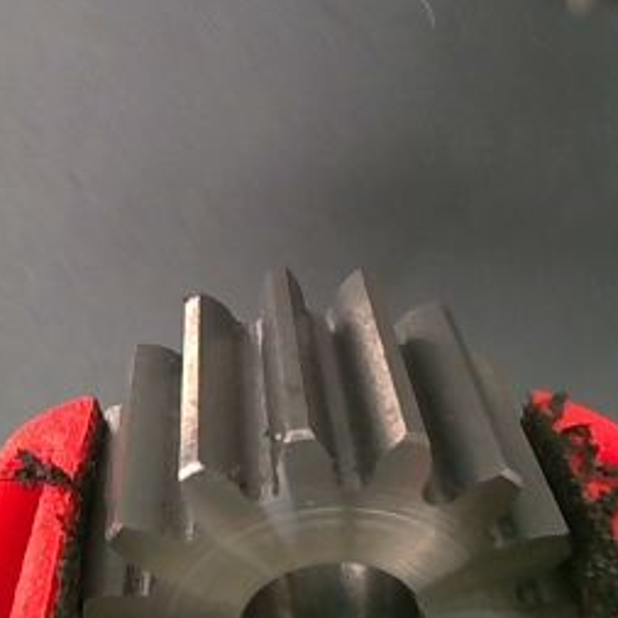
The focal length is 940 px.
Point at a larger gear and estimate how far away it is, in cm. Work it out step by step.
Position in the image: (330, 541)
Opposite edges: (98, 523), (563, 523)
Span in pixels = 563 − 98 = 465 px
Physical span ≈ 3.8 cm
Depth = focal length × physical span / span in pixels = 940 × 3.8 / 465 = 7.7 cm
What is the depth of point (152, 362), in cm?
9.0
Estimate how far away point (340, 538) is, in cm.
7.5
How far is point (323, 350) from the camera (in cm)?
8.8
